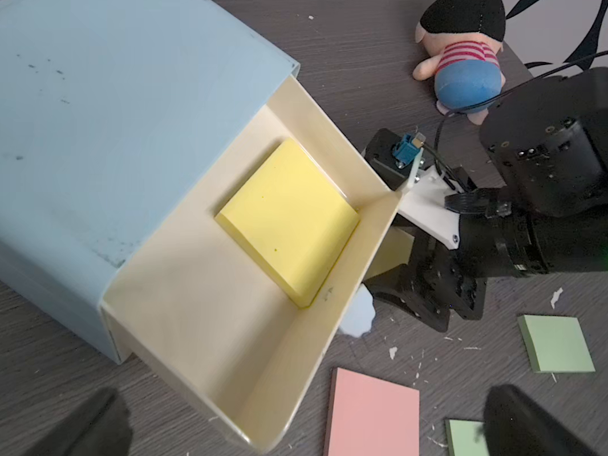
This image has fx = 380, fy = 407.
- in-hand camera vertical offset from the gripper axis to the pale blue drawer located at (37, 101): up by 4.6 centimetres
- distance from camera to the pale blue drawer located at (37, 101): 16.6 centimetres
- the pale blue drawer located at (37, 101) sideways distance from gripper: left by 11.4 centimetres
